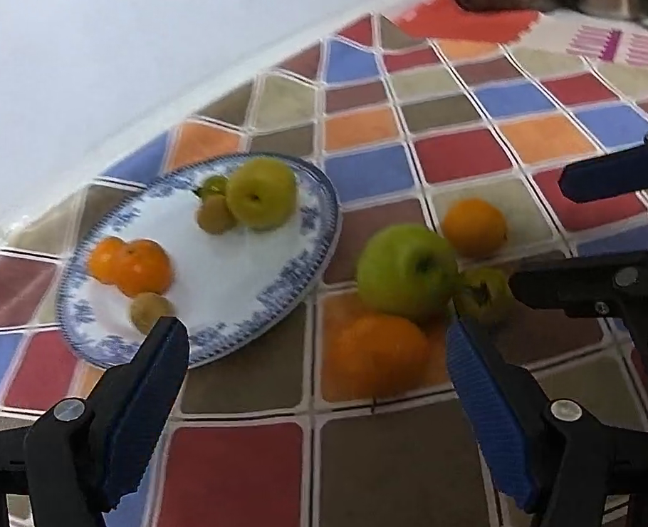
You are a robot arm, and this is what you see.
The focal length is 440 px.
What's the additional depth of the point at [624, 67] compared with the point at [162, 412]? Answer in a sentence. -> That's about 26 centimetres.
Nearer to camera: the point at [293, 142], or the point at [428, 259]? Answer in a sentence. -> It's the point at [428, 259].
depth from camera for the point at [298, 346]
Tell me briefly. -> 23 centimetres from the camera.
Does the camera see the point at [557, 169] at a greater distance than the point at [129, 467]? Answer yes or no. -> yes
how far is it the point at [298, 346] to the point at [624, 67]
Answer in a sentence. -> That's roughly 43 centimetres.
